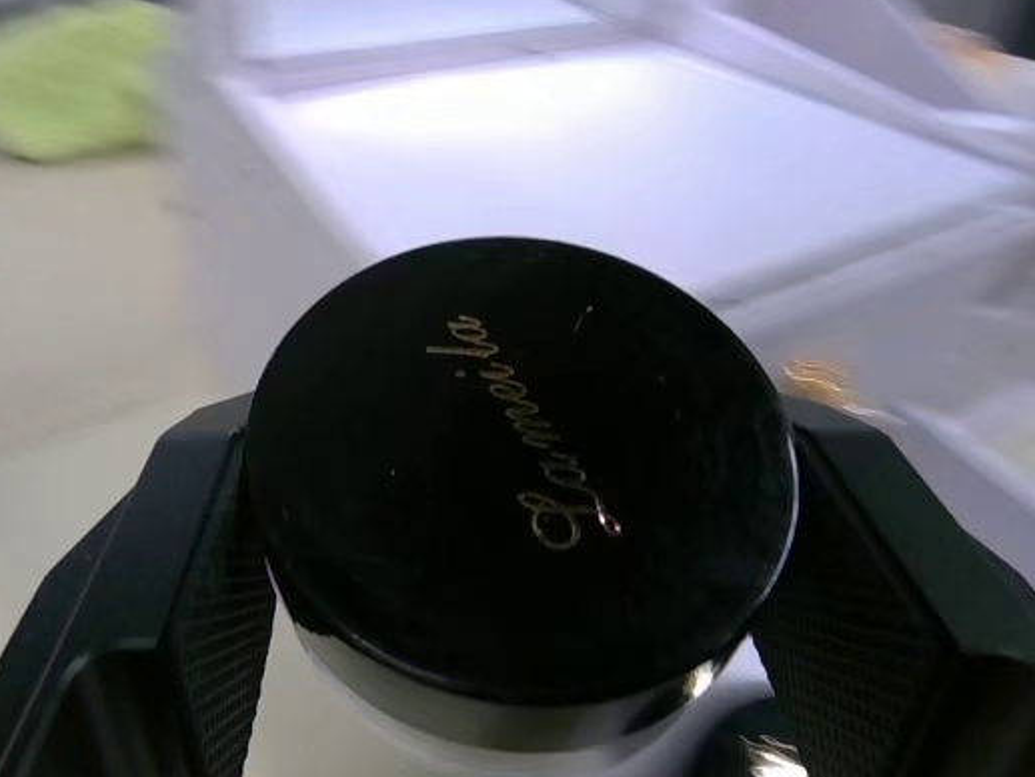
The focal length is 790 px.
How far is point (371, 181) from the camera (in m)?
0.17
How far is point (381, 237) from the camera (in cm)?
15.0
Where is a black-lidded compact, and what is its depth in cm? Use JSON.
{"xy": [521, 463], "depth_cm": 7.0}
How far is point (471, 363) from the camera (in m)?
0.08
